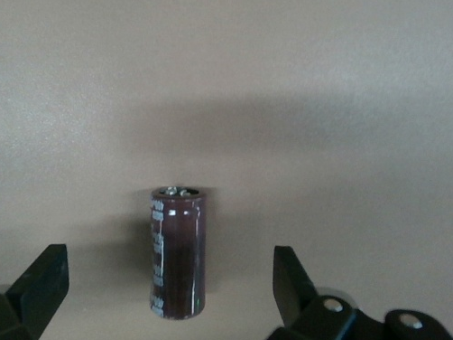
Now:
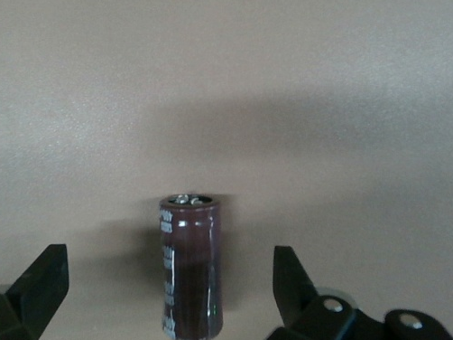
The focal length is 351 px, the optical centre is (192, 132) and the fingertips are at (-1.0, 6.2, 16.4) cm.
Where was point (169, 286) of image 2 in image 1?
[158, 269]
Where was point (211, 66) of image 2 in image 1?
[201, 70]
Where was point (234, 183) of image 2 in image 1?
[218, 176]
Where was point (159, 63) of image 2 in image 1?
[153, 65]
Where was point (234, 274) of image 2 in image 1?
[215, 259]
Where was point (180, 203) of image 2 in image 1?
[169, 195]
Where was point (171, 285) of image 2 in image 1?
[160, 268]
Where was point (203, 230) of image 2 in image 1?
[191, 219]
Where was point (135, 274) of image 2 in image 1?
[125, 258]
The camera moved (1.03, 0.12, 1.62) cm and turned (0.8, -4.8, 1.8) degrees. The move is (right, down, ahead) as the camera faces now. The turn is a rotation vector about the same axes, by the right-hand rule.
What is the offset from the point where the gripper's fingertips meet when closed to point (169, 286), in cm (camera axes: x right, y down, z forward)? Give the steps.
Same point in image 1: (158, 269)
Lens distortion: small
Without the rotation = (158, 269) rotated by (-0.8, 4.8, -1.8) degrees = (192, 275)
Disparity in x = 192 − 169 = 23 px
Pixels from centre = 192 − 192 = 0 px
Depth = (focal length × move right − pixels from centre × move ahead) ÷ disparity = (351 × 1.03 − 0 × 1.62) ÷ 23 = (361.53 − 0) ÷ 23 = 361.53 ÷ 23 = 15.7 cm
Right of the camera = (x − centre x) × depth ÷ focal length = (169 − 192) × 15.7 ÷ 351 = -1.0 cm
Down from the camera = (y − centre y) × depth ÷ focal length = (286 − 132) × 15.7 ÷ 351 = 6.9 cm
Offset = (right, down, depth) − fingertips = (-1.0, 6.9, 15.7) − (-1.0, 6.2, 16.4) = (0.0, 0.7, -0.7) cm
Between the fingers? yes
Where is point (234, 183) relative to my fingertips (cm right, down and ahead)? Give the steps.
Same point in image 1: (218, 176)
Lens distortion: small
Without the rotation = (218, 176) rotated by (-0.8, 4.8, -1.8) degrees = (249, 180)
Disparity in x = 249 − 234 = 15 px
Pixels from centre = 249 − 192 = 57 px
Depth = (focal length × move right − pixels from centre × move ahead) ÷ disparity = (351 × 1.03 − 57 × 1.62) ÷ 15 = (361.53 − 92.34) ÷ 15 = 269.19 ÷ 15 = 17.9 cm
Right of the camera = (x − centre x) × depth ÷ focal length = (234 − 192) × 17.9 ÷ 351 = 2.1 cm
Down from the camera = (y − centre y) × depth ÷ focal length = (183 − 132) × 17.9 ÷ 351 = 2.6 cm
Offset = (right, down, depth) − fingertips = (2.1, 2.6, 17.9) − (-1.0, 6.2, 16.4) = (3.1, -3.6, 1.5) cm
Between the fingers? no
